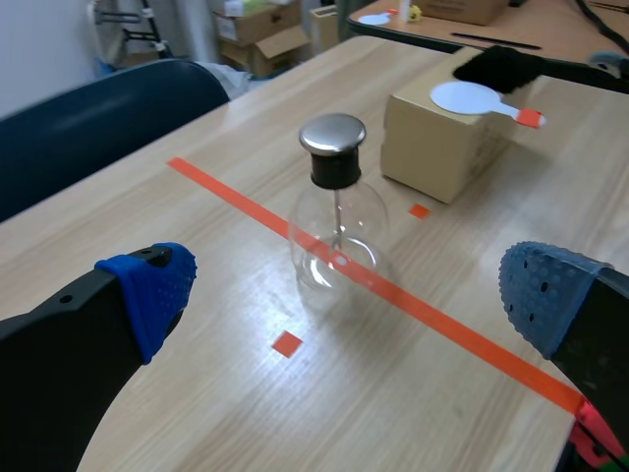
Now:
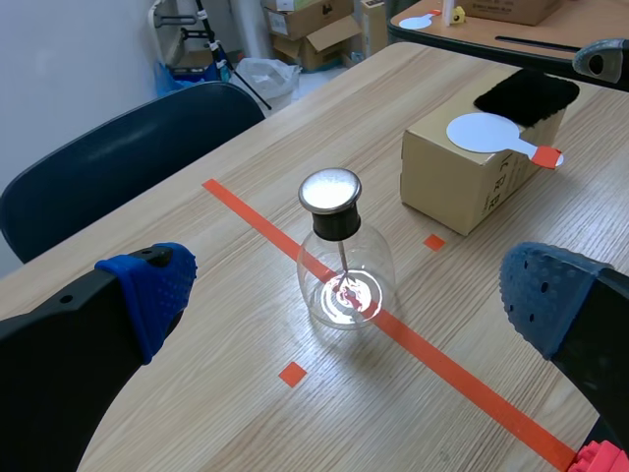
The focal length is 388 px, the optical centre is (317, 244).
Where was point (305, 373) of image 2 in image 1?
[301, 342]
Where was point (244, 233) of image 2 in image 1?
[218, 208]
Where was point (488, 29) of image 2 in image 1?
[443, 27]
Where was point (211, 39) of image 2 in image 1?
[157, 40]
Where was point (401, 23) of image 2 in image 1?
[360, 19]
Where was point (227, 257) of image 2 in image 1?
[202, 232]
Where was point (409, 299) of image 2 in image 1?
[401, 264]
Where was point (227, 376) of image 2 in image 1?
[213, 351]
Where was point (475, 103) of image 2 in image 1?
[453, 74]
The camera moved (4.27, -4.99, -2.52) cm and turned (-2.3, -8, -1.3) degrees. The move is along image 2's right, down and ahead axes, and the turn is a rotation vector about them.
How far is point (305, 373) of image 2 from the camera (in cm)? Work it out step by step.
Match in image 1: (301, 342)
Lens distortion: small
Without the rotation = (301, 342) rotated by (2.3, 8, 1.3) degrees = (353, 326)
Parallax in x = 353 - 305 = 48 px
Pixels from centre = 353 - 317 = 36 px
Depth = (focal length · move right - pixels from centre · move ahead) / parallax = (388 · 4.27 - 36 · (-2.52)) / 48 = (1656.76 - (-90.72)) / 48 = 1747.48 / 48 = 36.4 cm
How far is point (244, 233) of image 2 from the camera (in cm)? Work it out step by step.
Match in image 1: (218, 208)
Lens distortion: small
Without the rotation = (218, 208) rotated by (2.3, 8, 1.3) degrees = (275, 192)
Parallax in y = 192 - 233 = -41 px
Pixels from centre = 192 - 244 = -52 px
Depth = (focal length · move down - pixels from centre · move ahead) / parallax = (388 · (-4.99) - (-52) · (-2.52)) / (-41) = (-1936.12 - 131.04) / (-41) = -2067.16 / (-41) = 50.4 cm
